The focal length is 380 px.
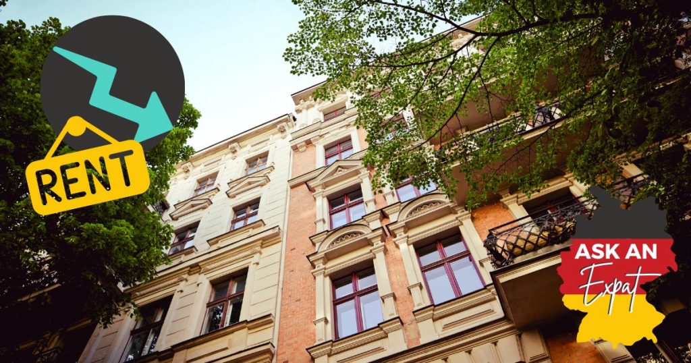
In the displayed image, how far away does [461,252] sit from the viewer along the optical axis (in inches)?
349

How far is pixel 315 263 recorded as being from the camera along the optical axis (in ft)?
32.9

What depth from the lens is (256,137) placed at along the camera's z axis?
1928 cm

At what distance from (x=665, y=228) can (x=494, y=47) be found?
4.32 m

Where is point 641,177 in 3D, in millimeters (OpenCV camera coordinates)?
(5915, -74, 7609)

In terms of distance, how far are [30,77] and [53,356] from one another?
7.51 m

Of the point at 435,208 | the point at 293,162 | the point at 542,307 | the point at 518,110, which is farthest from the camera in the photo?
the point at 293,162

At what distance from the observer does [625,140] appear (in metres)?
6.89

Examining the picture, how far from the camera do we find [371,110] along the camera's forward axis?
8.31m

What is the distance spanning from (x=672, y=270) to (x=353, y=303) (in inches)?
236

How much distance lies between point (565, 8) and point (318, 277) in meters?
7.65

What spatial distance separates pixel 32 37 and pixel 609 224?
13434 mm

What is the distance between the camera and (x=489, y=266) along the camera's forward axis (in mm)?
7922

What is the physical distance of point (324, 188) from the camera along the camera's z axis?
42.4ft

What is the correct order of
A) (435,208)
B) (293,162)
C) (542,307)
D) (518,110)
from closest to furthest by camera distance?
(542,307), (518,110), (435,208), (293,162)

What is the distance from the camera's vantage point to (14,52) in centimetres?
838

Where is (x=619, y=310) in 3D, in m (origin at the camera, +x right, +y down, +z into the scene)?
(3.84, 1.81, 5.35)

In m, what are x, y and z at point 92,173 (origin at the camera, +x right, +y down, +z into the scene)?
(-5.34, -0.18, 8.02)

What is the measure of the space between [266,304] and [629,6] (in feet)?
31.0

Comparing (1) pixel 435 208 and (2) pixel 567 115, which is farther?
(1) pixel 435 208

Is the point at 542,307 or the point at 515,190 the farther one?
the point at 515,190

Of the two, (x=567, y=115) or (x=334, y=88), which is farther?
(x=334, y=88)

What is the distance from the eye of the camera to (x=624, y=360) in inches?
220
